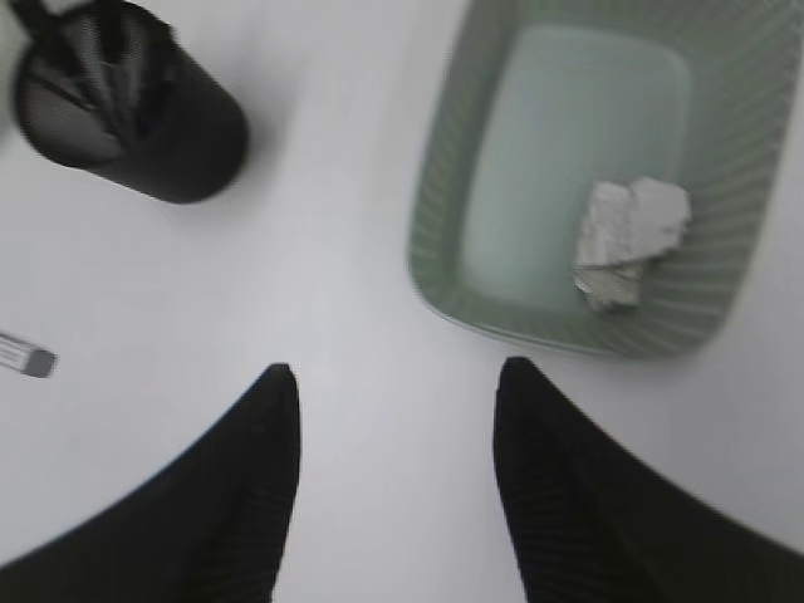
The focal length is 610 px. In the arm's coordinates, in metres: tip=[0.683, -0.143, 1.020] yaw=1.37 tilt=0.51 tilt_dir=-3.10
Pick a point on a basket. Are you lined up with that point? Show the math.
Basket: at (434, 240)
Spot straight below the gripper: (447, 350)
Error right in the picture ≈ -0.005 m
Error up in the picture ≈ 0.061 m
Picture right, in the arm's axes = (cos(yaw), sin(yaw)) = (cos(1.37), sin(1.37)) = (0.199, 0.980)
Picture up, in the arm's axes = (-sin(yaw), cos(yaw)) = (-0.980, 0.199)
Move = error right × picture right + error up × picture up = -0.005 × (0.199, 0.980) + 0.061 × (-0.980, 0.199) = (-0.061, 0.007) m
Goal = tip + move = (0.683, -0.143) + (-0.061, 0.007) = (0.622, -0.136) m
Length of the move = √((-0.061)² + 0.007²) = 0.061 m
Lined up (within 0.02 m)? 0.061 ≥ 0.02, so no
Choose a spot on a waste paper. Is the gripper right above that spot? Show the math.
Waste paper: at (628, 240)
Spot straight below the gripper: (447, 350)
Error right in the picture ≈ 0.094 m
Error up in the picture ≈ 0.056 m
Picture right, in the arm's axes = (cos(yaw), sin(yaw)) = (cos(1.37), sin(1.37)) = (0.199, 0.980)
Picture up, in the arm's axes = (-sin(yaw), cos(yaw)) = (-0.980, 0.199)
Move = error right × picture right + error up × picture up = 0.094 × (0.199, 0.980) + 0.056 × (-0.980, 0.199) = (-0.036, 0.103) m
Goal = tip + move = (0.683, -0.143) + (-0.036, 0.103) = (0.647, -0.040) m
Length of the move = √((-0.036)² + 0.103²) = 0.109 m
Lined up (within 0.02 m)? 0.109 ≥ 0.02, so no
